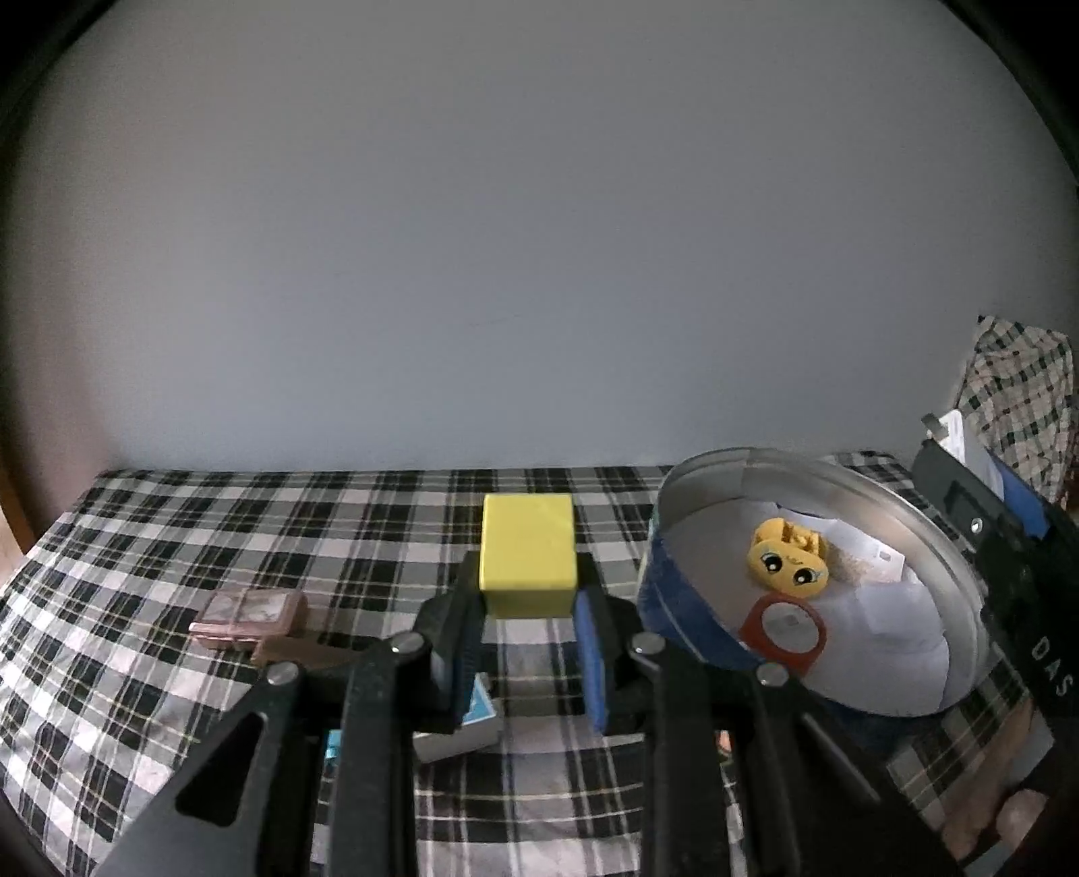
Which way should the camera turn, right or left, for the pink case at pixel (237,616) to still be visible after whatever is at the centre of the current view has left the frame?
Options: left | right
left
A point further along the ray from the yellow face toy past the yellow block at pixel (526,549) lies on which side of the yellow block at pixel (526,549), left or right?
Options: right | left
left
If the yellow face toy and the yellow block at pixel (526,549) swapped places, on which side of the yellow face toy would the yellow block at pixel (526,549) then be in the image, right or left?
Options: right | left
right
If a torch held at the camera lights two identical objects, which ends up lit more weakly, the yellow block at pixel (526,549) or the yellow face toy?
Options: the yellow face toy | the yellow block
the yellow face toy
